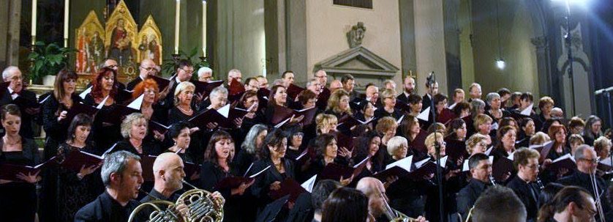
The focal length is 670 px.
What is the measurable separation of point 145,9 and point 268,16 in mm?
4453

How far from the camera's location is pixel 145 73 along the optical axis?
5.93 metres

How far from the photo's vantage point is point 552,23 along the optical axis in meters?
13.1

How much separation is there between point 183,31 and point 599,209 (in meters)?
9.81

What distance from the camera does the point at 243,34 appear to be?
37.9 ft

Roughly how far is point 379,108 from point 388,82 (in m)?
0.55

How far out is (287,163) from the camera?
16.3 ft

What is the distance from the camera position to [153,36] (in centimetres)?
923

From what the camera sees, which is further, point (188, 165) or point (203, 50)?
point (203, 50)

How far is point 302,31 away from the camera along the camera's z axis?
9.82m

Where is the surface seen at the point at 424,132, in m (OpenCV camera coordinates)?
(1.06, 0.19, 5.95)

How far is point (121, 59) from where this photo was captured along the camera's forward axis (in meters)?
8.98

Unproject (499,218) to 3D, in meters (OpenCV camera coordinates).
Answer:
(0.70, 0.39, 2.40)

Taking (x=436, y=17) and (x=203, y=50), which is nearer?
(x=203, y=50)

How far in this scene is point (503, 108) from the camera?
850 cm

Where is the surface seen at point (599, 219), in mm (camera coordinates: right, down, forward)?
(2042, 755, 4637)

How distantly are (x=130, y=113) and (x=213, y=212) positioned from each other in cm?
168

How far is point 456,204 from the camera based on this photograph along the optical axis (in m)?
5.82

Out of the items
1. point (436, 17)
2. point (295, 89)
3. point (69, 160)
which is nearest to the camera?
point (69, 160)

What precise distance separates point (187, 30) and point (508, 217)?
11084 mm

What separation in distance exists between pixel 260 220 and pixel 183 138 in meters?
0.80

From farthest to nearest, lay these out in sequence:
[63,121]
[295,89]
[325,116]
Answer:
[295,89] → [325,116] → [63,121]

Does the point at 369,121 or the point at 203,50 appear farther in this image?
the point at 203,50
